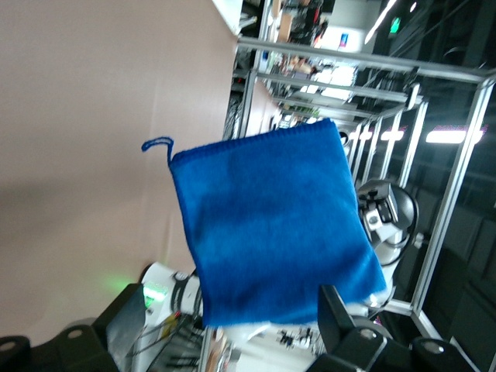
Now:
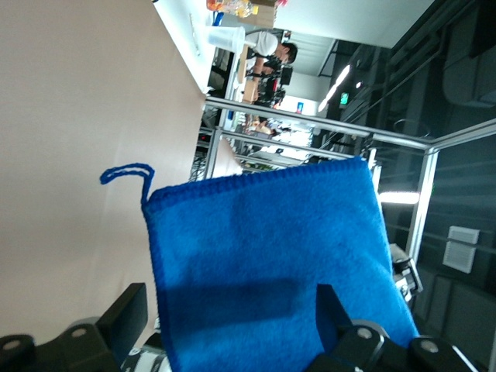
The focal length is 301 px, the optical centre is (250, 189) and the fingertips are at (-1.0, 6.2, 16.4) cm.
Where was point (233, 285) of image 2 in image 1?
[230, 213]
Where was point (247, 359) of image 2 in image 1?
[244, 262]
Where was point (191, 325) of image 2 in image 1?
[205, 239]
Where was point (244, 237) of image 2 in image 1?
[237, 182]
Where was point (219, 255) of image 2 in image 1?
[221, 194]
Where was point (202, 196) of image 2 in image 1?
[207, 155]
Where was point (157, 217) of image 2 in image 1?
[178, 171]
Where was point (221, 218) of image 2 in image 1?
[220, 170]
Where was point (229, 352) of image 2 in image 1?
[231, 257]
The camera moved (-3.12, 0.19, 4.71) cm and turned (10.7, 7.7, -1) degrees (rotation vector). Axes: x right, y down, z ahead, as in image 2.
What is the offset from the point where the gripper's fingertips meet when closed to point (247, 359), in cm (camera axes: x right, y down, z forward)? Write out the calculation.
In image 1: (244, 262)
Lens distortion: small
Corrected for the turn = (244, 262) rotated by (-10.7, -7.7, 1) degrees = (199, 326)
Shift in x = 199 - 247 = -48 px
Pixels from centre = 199 - 250 = -51 px
Depth = (focal length · move right - pixels from centre · move ahead) / shift = (301 · (-3.12) - (-51) · 4.71) / (-48) = (-939.12 - (-240.21)) / (-48) = -698.91 / (-48) = 14.6 cm
Right of the camera ≈ -0.1 cm
Down from the camera ≈ 8.4 cm
Offset = (right, down, depth) - fingertips = (-0.1, 8.4, 14.6) - (-1.0, 6.2, 16.4) = (0.9, 2.2, -1.8) cm
Between the fingers? no
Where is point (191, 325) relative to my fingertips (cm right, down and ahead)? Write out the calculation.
In image 1: (205, 239)
Lens distortion: small
Corrected for the turn = (205, 239) rotated by (-10.7, -7.7, 1) degrees = (157, 301)
Shift in x = 157 - 191 = -34 px
Pixels from centre = 157 - 250 = -93 px
Depth = (focal length · move right - pixels from centre · move ahead) / shift = (301 · (-3.12) - (-93) · 4.71) / (-34) = (-939.12 - (-438.03)) / (-34) = -501.09 / (-34) = 14.7 cm
Right of the camera = (x - centre x) · depth / focal length = (191 - 250) · 14.7 / 301 = -2.9 cm
Down from the camera = (y - centre y) · depth / focal length = (325 - 189) · 14.7 / 301 = 6.6 cm
Offset = (right, down, depth) - fingertips = (-2.9, 6.6, 14.7) - (-1.0, 6.2, 16.4) = (-1.9, 0.4, -1.7) cm
Between the fingers? yes
